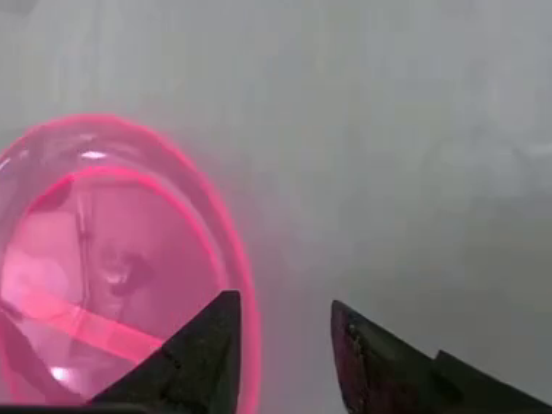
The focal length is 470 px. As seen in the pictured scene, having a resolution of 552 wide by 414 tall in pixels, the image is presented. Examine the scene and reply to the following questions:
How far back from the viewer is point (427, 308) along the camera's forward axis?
0.395 ft

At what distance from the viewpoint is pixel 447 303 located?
119 millimetres

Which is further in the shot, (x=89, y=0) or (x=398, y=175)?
(x=89, y=0)

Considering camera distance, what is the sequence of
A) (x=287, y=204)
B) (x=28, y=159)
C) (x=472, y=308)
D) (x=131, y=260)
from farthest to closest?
(x=28, y=159) > (x=131, y=260) > (x=287, y=204) > (x=472, y=308)

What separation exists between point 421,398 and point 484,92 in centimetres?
8.4

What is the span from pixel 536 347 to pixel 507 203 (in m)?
0.033

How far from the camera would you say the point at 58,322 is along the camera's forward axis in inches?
6.66

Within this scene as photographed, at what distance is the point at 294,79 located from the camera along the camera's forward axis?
14.3 centimetres

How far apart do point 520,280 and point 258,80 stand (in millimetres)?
90

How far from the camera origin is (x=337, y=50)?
13.8 cm

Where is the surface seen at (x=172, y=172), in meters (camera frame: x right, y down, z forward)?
(-0.035, -0.011, 0.157)

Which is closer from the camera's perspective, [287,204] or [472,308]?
[472,308]

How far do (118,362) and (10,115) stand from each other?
118 mm

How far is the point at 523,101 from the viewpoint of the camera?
0.117 meters

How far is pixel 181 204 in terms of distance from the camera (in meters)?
0.155

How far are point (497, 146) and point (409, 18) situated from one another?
0.135 feet

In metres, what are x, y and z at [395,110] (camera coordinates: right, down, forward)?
(0.031, -0.026, 0.130)

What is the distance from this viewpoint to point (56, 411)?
34 millimetres

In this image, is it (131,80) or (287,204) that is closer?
(287,204)

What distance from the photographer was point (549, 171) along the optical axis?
0.372 ft

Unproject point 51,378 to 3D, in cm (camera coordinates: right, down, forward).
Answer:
(-8.4, 6.4, 16.8)

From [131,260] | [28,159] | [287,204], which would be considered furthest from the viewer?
[28,159]

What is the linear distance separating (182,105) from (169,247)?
0.048 meters
